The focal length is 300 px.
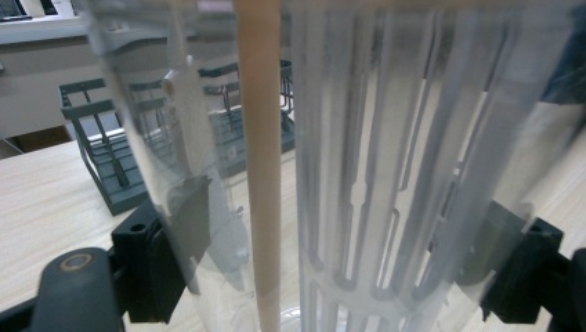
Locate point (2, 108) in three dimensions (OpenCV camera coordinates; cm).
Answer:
(-117.6, -23.3, 120.6)

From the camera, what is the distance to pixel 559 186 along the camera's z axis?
28.1 cm

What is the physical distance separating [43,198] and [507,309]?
1.263 ft

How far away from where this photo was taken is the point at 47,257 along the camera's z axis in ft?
0.760

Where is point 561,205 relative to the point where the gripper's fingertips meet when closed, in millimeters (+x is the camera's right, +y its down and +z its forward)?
(222, 26, 144)

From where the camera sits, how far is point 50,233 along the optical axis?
0.256 metres

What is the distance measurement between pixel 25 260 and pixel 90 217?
54mm

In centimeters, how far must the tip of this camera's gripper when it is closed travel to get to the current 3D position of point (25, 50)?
155.6

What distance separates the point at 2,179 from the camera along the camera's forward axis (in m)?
0.342

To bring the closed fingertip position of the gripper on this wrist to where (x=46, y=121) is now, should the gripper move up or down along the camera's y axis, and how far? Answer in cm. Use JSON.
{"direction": "up", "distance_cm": 20.6}

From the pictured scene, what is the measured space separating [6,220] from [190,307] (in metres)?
0.221

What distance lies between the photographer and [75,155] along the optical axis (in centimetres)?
38.3

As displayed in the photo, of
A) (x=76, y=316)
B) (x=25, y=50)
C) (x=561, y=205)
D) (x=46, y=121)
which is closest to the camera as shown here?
(x=76, y=316)

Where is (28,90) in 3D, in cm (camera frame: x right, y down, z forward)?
(-108.8, -31.1, 122.4)

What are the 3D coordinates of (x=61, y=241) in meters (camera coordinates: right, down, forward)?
(-0.193, 0.062, 0.247)

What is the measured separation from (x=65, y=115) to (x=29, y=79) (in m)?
1.368

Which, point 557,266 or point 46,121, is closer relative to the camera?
point 557,266

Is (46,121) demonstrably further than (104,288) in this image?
Yes

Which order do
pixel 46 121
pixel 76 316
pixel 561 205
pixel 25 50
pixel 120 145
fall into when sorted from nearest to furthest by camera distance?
pixel 76 316 → pixel 561 205 → pixel 120 145 → pixel 25 50 → pixel 46 121

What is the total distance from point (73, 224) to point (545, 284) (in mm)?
320

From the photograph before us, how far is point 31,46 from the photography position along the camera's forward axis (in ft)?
3.829

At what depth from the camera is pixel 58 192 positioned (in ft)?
1.019

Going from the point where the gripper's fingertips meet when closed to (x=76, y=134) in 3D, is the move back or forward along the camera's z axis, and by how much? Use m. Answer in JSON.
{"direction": "forward", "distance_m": 0.146}

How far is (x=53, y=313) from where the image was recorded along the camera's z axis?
4.9 centimetres

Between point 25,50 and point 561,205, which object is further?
point 25,50

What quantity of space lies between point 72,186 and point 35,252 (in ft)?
0.334

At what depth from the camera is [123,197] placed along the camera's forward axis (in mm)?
274
